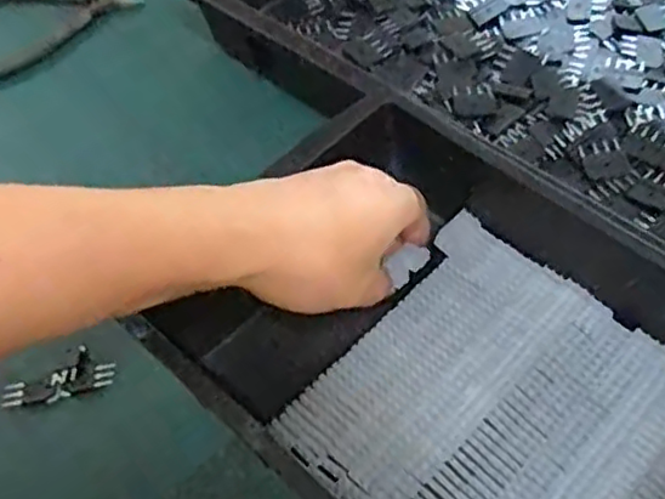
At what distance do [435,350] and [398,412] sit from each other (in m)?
0.039

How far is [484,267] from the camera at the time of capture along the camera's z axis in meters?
0.409

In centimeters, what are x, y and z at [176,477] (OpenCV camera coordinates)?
(-8.2, 12.4, 40.3)

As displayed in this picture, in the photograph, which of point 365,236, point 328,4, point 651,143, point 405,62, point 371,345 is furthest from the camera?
point 328,4

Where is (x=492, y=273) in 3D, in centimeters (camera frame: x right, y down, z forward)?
(9.3, 1.4, 40.6)

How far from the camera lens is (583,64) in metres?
0.526

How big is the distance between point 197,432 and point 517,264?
8.02 inches

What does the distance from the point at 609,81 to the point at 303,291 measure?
0.310 m

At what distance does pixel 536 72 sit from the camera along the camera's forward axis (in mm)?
527

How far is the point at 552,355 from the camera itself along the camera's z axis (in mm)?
371

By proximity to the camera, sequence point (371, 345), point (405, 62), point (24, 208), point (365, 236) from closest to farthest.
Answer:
point (24, 208), point (365, 236), point (371, 345), point (405, 62)

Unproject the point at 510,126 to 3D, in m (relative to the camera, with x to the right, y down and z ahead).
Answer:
(0.126, -0.085, 0.492)

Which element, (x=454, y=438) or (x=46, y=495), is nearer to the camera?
(x=454, y=438)

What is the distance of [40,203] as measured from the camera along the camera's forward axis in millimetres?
299

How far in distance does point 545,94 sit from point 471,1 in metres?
0.125

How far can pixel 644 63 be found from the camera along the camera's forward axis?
517 millimetres

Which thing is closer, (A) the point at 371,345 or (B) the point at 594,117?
(A) the point at 371,345

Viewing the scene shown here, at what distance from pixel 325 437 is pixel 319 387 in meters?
0.028

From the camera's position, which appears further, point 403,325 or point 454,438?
point 403,325

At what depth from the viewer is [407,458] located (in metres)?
0.355

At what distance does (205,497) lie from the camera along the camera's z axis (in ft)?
1.281

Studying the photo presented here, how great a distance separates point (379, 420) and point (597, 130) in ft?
0.843

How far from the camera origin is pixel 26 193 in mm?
300
